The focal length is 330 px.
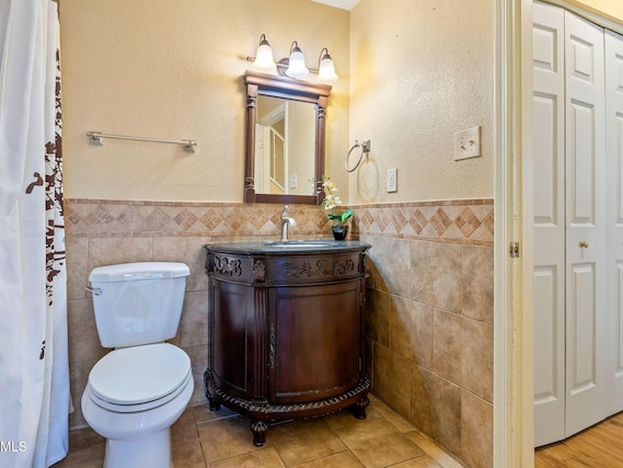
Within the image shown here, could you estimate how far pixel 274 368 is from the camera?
1.52 m

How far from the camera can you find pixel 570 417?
5.41 feet

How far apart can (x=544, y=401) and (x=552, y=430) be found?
150mm

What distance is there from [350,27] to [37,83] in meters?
1.86

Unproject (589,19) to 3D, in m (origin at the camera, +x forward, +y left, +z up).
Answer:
(1.67, -1.34, 1.04)

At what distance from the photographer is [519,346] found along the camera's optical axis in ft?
4.19

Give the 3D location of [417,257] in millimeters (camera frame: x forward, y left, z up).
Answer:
(1690, -528, -115)

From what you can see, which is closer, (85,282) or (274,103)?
(85,282)

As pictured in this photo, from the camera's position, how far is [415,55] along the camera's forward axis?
1721 mm

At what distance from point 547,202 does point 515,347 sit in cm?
71

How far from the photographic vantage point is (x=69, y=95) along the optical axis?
5.24 ft

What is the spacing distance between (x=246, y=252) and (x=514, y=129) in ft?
3.85

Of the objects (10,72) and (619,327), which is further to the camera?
(619,327)

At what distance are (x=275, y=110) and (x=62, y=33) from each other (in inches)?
44.3

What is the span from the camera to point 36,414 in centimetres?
116

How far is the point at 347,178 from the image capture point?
2.29m

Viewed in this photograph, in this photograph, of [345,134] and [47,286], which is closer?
[47,286]

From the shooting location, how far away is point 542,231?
155 centimetres

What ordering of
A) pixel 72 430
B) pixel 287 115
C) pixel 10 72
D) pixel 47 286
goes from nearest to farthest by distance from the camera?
pixel 10 72, pixel 47 286, pixel 72 430, pixel 287 115

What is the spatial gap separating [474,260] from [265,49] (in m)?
1.58

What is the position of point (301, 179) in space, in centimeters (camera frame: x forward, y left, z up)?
(215, 7, 35)

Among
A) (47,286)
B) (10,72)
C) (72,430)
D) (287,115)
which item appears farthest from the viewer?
(287,115)

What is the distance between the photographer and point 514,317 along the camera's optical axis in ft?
4.20
